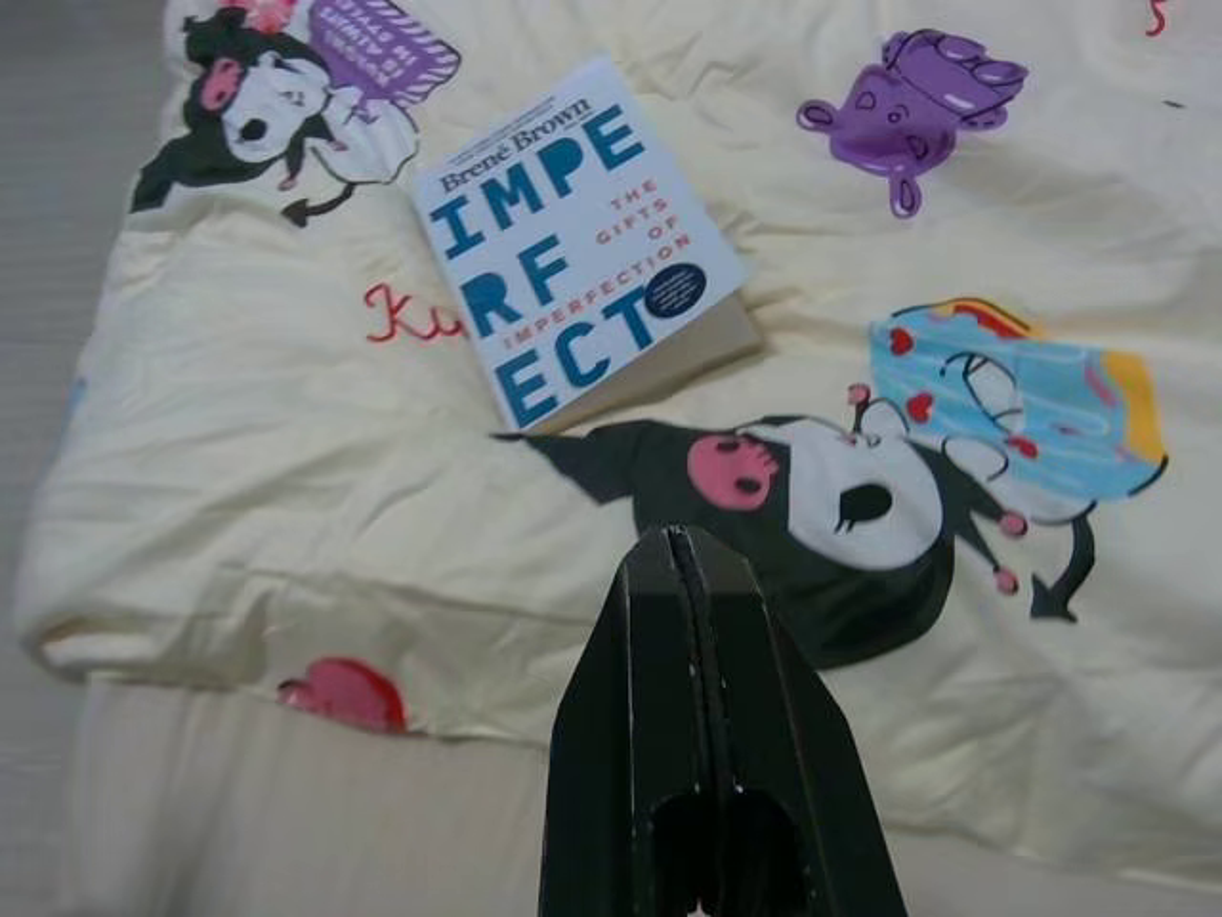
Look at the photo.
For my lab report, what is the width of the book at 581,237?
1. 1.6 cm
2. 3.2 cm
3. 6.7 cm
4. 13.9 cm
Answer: 4.
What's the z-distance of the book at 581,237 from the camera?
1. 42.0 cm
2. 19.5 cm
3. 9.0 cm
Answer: 1.
